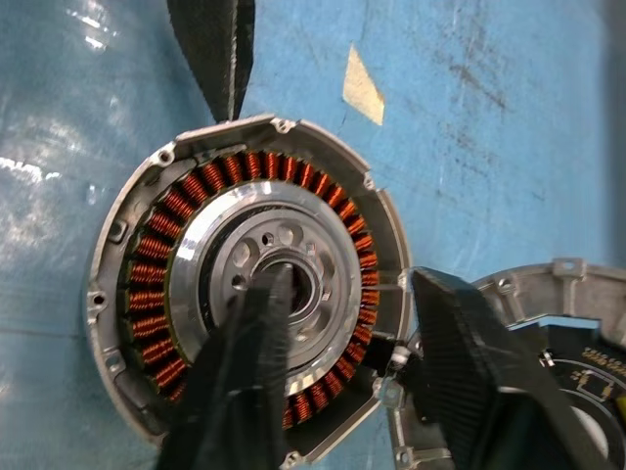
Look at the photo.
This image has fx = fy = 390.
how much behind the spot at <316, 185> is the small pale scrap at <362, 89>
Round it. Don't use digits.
six centimetres
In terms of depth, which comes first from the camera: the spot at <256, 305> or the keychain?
not visible
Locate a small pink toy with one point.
no small pink toy in view
